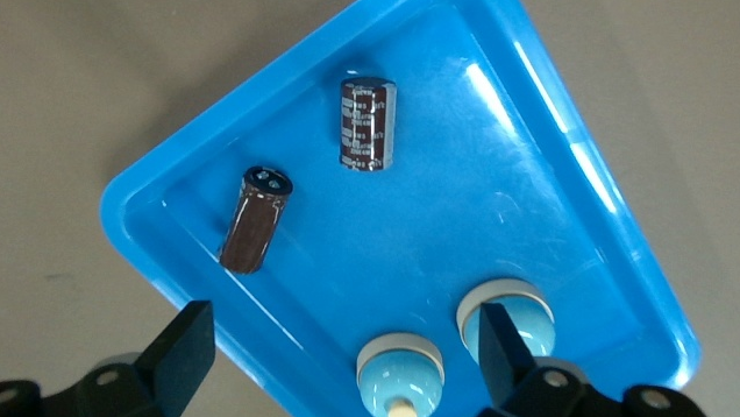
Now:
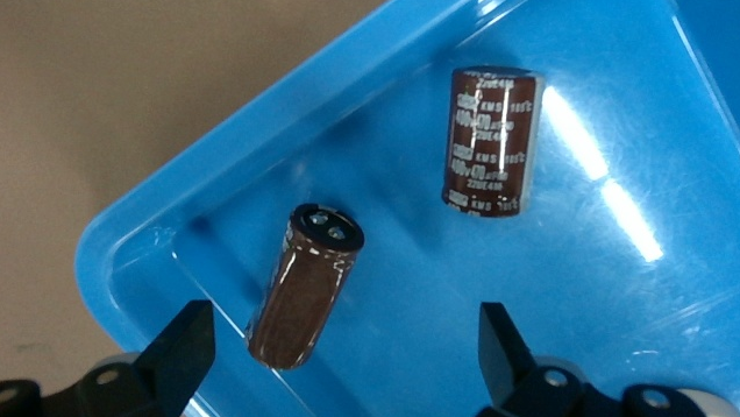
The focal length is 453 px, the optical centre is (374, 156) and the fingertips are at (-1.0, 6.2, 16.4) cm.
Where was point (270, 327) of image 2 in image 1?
[233, 246]
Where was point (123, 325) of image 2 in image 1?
[136, 250]
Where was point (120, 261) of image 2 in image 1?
[130, 208]
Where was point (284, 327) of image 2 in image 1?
[243, 248]
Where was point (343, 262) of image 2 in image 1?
[279, 202]
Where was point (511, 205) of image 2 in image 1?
[377, 163]
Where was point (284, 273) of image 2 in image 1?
[240, 211]
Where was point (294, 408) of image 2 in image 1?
[252, 305]
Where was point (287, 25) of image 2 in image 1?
[237, 50]
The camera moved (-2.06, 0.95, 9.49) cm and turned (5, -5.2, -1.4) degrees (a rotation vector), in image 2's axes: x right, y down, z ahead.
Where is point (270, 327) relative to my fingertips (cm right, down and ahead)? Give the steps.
In image 1: (233, 246)
Lens distortion: small
Without the rotation = (233, 246) rotated by (-5, 5.2, 1.4) degrees = (272, 282)
Disparity in y = 282 - 327 = -45 px
Pixels from centre = 282 - 156 = 126 px
Depth = (focal length · move down - pixels from centre · move ahead) / disparity = (453 · 0.95 - 126 · 9.49) / (-45) = (430.35 - 1195.74) / (-45) = -765.39 / (-45) = 17.0 cm
Right of the camera = (x - centre x) · depth / focal length = (270 - 374) · 17.0 / 453 = -3.9 cm
Down from the camera = (y - centre y) · depth / focal length = (327 - 156) · 17.0 / 453 = 6.4 cm
From the fingertips = (right, down, depth) - fingertips = (-3.9, 6.4, 17.0) - (-1.0, 6.2, 16.4) = (-2.9, 0.2, 0.6) cm
Between the fingers? maybe
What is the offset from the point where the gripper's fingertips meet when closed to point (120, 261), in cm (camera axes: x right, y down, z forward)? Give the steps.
In image 1: (130, 208)
Lens distortion: small
Without the rotation = (130, 208) rotated by (-5, 5.2, 1.4) degrees = (176, 240)
Disparity in x = 176 - 120 = 56 px
Pixels from centre = 176 - 374 = -198 px
Depth = (focal length · move right - pixels from centre · move ahead) / disparity = (453 · (-2.06) - (-198) · 9.49) / 56 = (-933.18 - (-1879.02)) / 56 = 945.84 / 56 = 16.9 cm
Right of the camera = (x - centre x) · depth / focal length = (120 - 374) · 16.9 / 453 = -9.5 cm
Down from the camera = (y - centre y) · depth / focal length = (261 - 156) · 16.9 / 453 = 3.9 cm
From the fingertips = (right, down, depth) - fingertips = (-9.5, 3.9, 16.9) - (-1.0, 6.2, 16.4) = (-8.5, -2.3, 0.5) cm
Between the fingers? no
